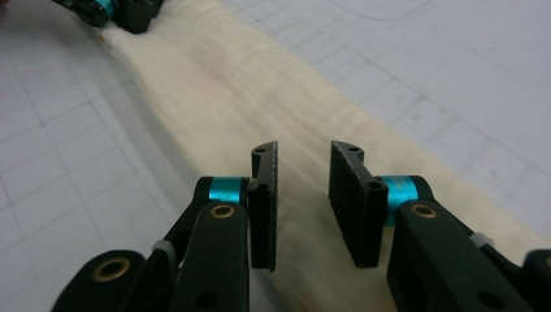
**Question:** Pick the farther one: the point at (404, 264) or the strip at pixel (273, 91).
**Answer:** Looks like the strip at pixel (273, 91).

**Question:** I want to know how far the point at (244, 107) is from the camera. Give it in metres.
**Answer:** Depth: 0.145 m.

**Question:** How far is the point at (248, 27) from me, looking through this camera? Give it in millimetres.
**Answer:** It's roughly 178 mm from the lens.

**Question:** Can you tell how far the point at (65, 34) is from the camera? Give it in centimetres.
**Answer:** About 18.8 cm from the camera.

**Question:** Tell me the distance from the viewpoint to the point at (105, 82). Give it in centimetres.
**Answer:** The point at (105, 82) sits about 16.2 cm away.

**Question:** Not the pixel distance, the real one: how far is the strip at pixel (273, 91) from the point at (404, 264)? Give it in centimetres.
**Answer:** That's roughly 10.6 cm.

